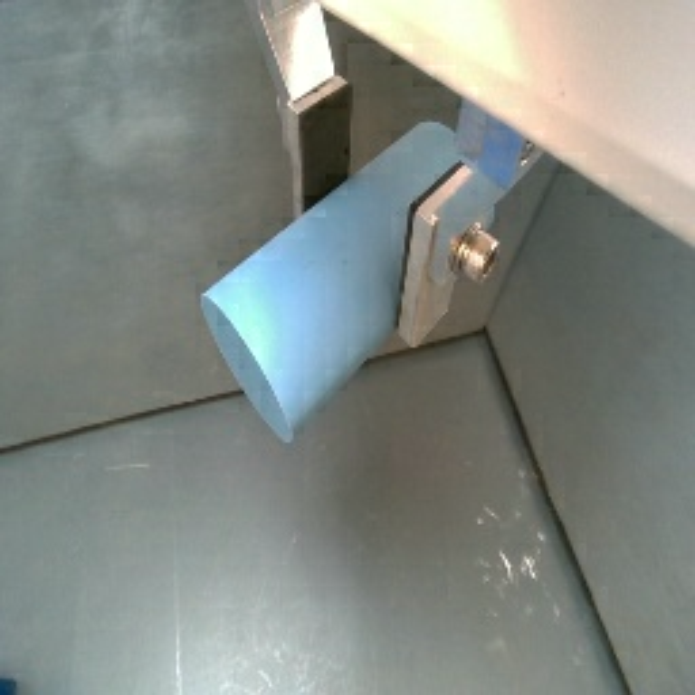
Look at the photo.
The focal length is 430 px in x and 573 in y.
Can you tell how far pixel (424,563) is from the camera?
Pixel (424,563) lies at roughly 27.3 centimetres from the camera.
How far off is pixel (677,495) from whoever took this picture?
The camera's distance to pixel (677,495) comes out to 23.7 centimetres.
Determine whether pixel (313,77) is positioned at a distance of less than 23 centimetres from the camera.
Yes.
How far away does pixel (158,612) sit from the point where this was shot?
Measured from the camera, pixel (158,612) is 25.9 centimetres away.
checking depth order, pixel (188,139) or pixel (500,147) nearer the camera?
Comparing how far pixel (188,139) and pixel (500,147) are from the camera, the nearer is pixel (500,147).
